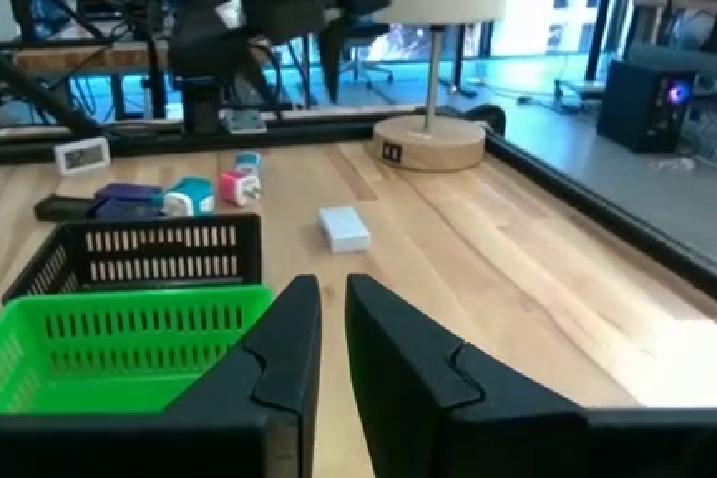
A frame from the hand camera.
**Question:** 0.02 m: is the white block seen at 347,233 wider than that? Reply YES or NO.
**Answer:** YES

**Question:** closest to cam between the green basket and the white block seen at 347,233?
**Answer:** the green basket

